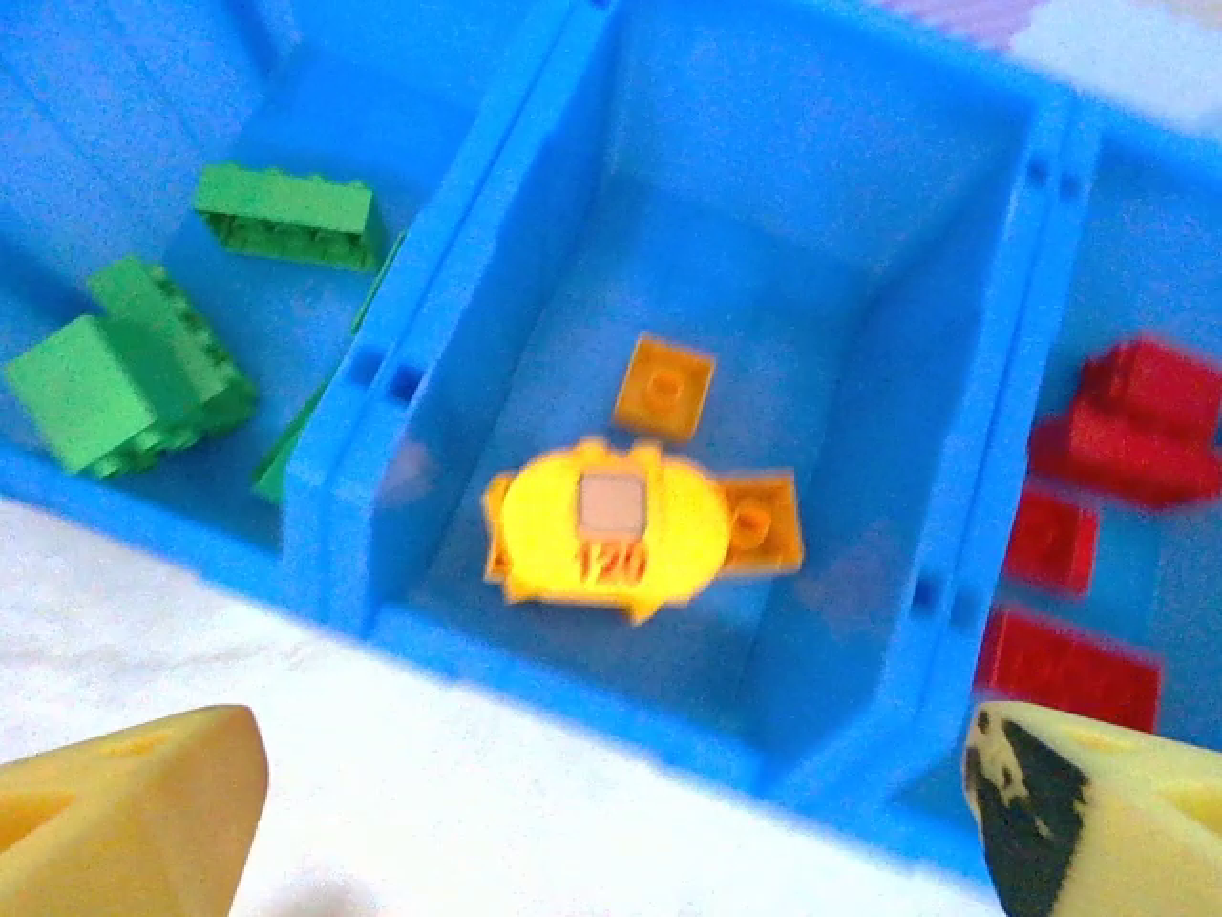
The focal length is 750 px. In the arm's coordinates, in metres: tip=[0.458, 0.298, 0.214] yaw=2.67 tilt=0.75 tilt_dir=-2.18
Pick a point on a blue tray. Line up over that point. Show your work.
Blue tray: pixel (573, 692)
Going straight down, the gripper lands at: (555, 708)
Gap right in the image ≈ 0.005 m
Gap up in the image ≈ 0.005 m
Image right, in the arm's axes = (cos(yaw), sin(yaw)) = (cos(2.67), sin(2.67)) = (-0.891, 0.454)
Image up, in the arm's axes = (-sin(yaw), cos(yaw)) = (-0.454, -0.891)
Move = gap right × image right + gap up × image up = 0.005 × (-0.891, 0.454) + 0.005 × (-0.454, -0.891) = (-0.007, -0.002) m
New position = tip + move = (0.458, 0.298) + (-0.007, -0.002) = (0.451, 0.296) m
Distance to move = √((-0.007)² + (-0.002)²) = 0.007 m
Already lined up (within 0.02 m)? 0.007 < 0.02, so yes
